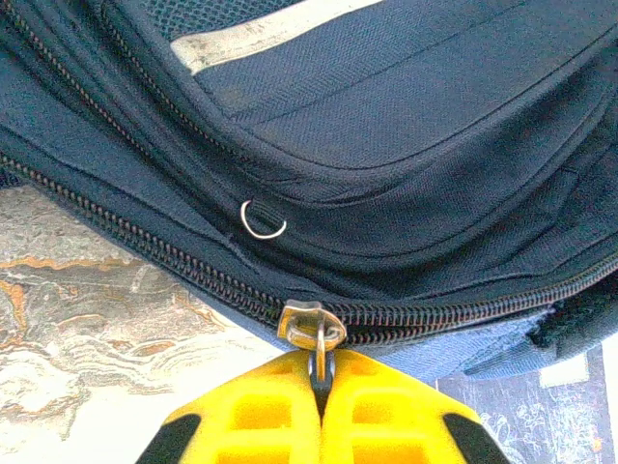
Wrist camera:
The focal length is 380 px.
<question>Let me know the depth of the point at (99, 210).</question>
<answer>Around 9.6cm.</answer>
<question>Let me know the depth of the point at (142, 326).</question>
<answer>Depth: 15.7cm.</answer>
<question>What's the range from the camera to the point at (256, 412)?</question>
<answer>Estimated at 7.2cm.</answer>
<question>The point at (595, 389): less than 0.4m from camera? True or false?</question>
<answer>True.</answer>
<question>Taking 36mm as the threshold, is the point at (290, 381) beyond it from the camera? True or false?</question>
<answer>True.</answer>
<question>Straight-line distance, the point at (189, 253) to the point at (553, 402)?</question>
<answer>About 23.6cm.</answer>
